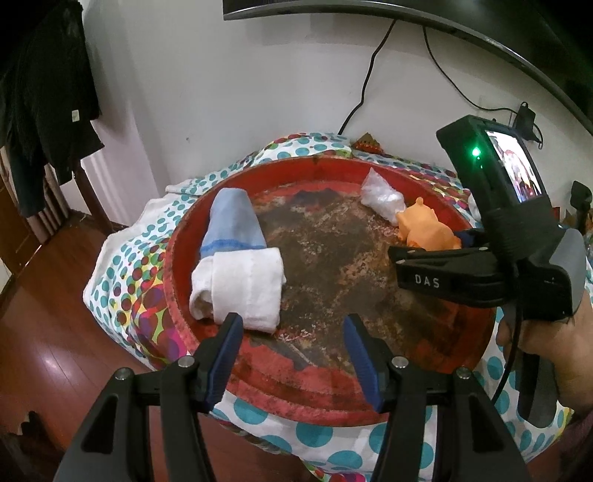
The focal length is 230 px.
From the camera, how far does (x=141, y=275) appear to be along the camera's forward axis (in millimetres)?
342

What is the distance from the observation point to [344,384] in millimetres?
139

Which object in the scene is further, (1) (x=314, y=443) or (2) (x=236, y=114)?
(2) (x=236, y=114)

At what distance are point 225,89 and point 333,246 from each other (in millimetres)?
484

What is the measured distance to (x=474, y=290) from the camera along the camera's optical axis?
0.09 metres

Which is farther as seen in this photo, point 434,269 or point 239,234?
point 239,234

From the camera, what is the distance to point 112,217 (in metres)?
1.10

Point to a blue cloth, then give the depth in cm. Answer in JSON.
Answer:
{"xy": [234, 219], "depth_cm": 20.7}

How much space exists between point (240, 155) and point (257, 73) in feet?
0.77

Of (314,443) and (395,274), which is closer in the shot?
(314,443)

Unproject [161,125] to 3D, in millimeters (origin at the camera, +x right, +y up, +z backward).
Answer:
(-417, 411, -548)

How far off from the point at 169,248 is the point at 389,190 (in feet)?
0.80

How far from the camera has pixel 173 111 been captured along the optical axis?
50.2 centimetres

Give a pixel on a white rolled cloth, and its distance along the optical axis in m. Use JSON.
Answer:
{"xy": [237, 286], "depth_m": 0.147}

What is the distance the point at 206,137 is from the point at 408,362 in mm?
666

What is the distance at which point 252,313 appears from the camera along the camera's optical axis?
0.15 m

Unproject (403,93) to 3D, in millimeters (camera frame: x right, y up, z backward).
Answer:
(217, 319, -325)

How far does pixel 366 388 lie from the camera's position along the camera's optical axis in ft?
0.25

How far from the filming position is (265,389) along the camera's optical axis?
13.3 centimetres
